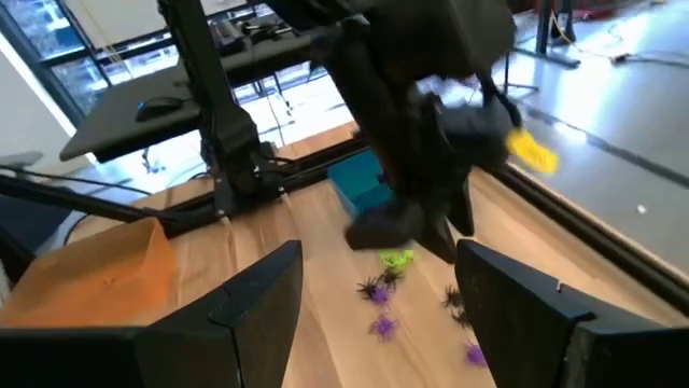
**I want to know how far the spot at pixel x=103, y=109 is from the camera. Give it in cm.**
about 110.5 cm

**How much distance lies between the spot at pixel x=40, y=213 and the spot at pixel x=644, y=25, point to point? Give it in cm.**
about 446.6 cm

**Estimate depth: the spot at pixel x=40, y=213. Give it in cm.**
about 139.9 cm

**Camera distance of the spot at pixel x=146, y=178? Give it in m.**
about 2.659 m

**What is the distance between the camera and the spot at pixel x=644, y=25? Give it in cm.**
about 305.4 cm

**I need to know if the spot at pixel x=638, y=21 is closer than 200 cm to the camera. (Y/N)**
N

